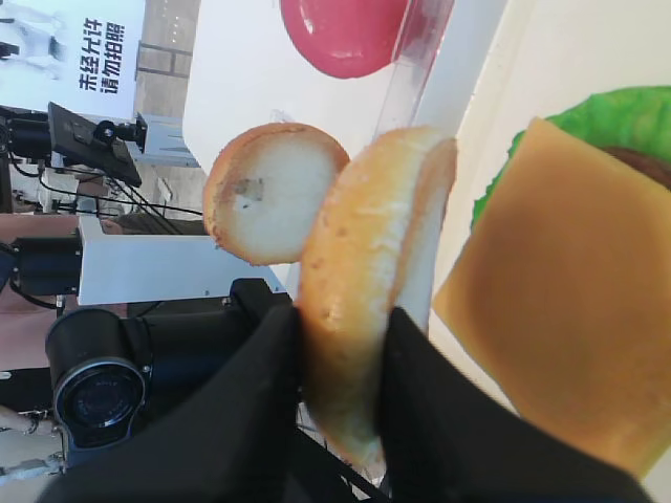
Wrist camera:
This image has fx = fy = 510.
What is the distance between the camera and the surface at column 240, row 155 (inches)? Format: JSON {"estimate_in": 11.2}
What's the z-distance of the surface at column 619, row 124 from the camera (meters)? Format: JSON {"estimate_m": 0.174}
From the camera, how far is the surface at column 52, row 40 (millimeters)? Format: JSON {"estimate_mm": 2372}
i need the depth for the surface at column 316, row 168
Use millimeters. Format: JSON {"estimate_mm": 311}
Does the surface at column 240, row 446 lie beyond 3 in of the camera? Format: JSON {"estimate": false}
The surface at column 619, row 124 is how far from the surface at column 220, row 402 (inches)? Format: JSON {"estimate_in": 6.3}
